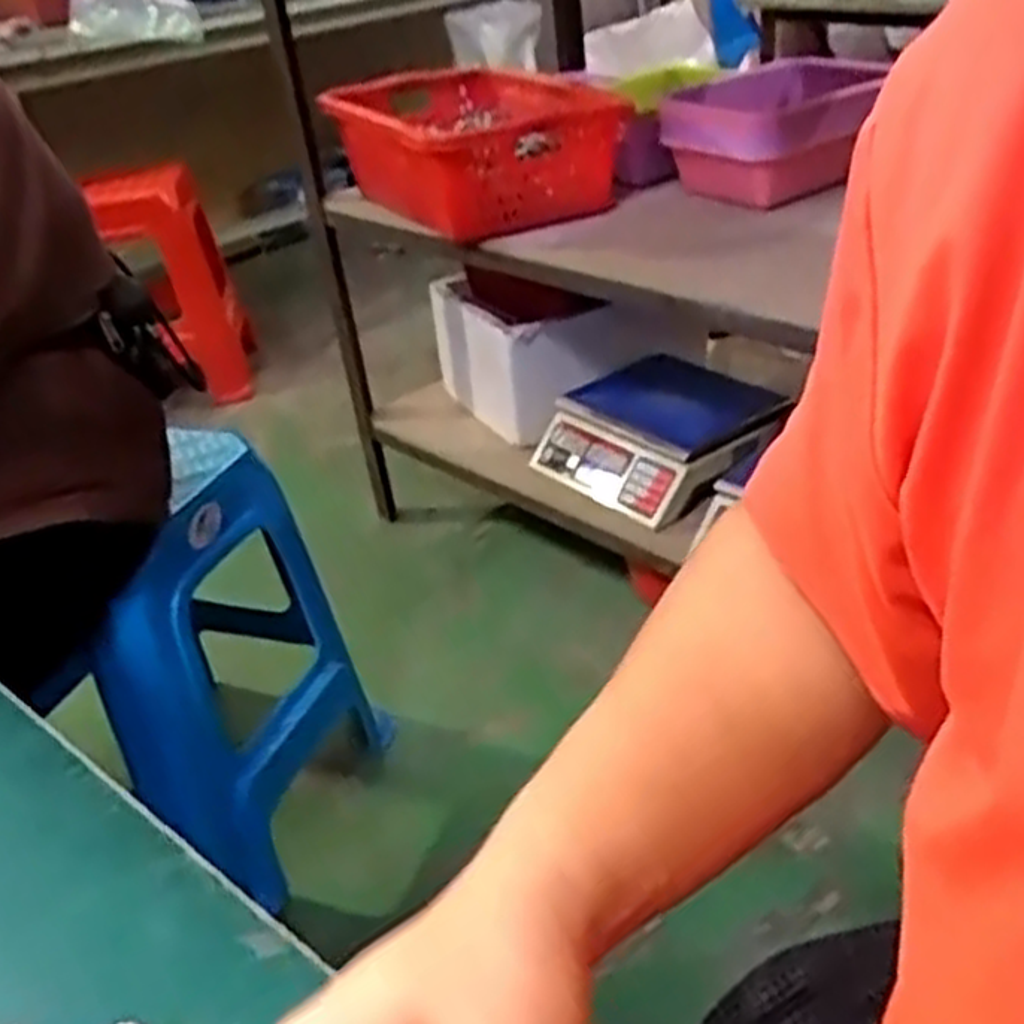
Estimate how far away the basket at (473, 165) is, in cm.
129.6
